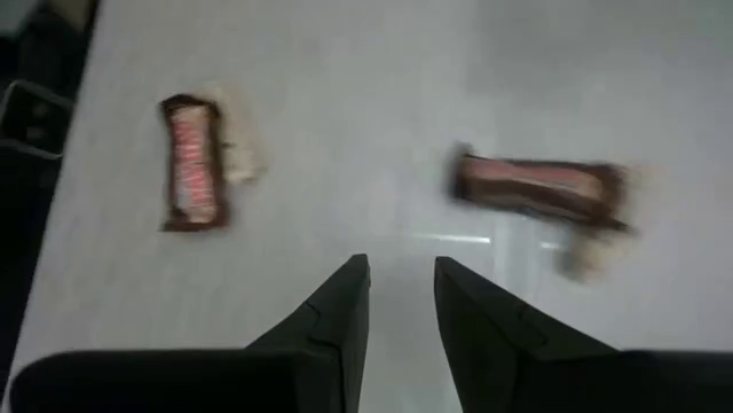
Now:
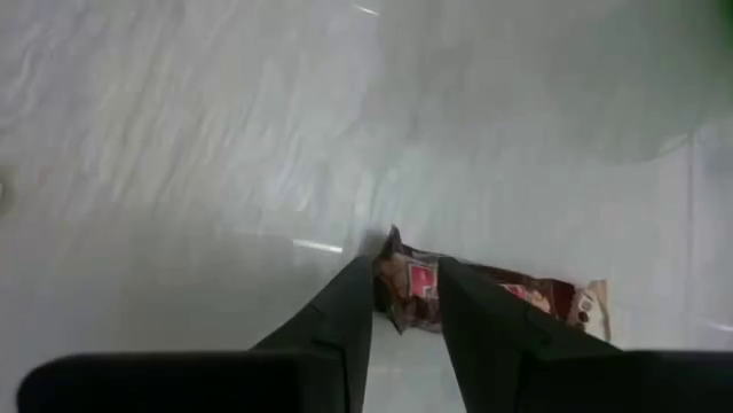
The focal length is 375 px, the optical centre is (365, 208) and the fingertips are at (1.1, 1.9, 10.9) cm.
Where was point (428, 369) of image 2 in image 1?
[523, 241]
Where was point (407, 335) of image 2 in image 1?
[495, 213]
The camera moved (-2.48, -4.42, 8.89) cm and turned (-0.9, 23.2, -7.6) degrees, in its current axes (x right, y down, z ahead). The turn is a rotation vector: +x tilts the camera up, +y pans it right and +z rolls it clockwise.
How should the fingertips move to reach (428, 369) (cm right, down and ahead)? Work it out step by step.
Same point in image 1: (523, 241)
Lens distortion: small
With the camera's turn undone = (523, 241) rotated by (0.9, -23.2, 7.6) degrees = (358, 242)
Disparity in y = 242 − 369 = -127 px
Pixels from centre = 242 − 208 = 34 px
Depth = (focal length × move down − pixels from centre × move ahead) / disparity = (375 × (-4.42) − 34 × 8.89) / (-127) = (-1657.5 − 302.26) / (-127) = -1959.76 / (-127) = 15.4 cm
Right of the camera = (x − centre x) × depth / focal length = (428 − 365) × 15.4 / 375 = 2.6 cm
Down from the camera = (y − centre y) × depth / focal length = (369 − 208) × 15.4 / 375 = 6.6 cm
From the fingertips = (right, down, depth) − fingertips = (2.6, 6.6, 15.4) − (1.1, 1.9, 10.9) = (1.5, 4.7, 4.5) cm
Between the fingers? no
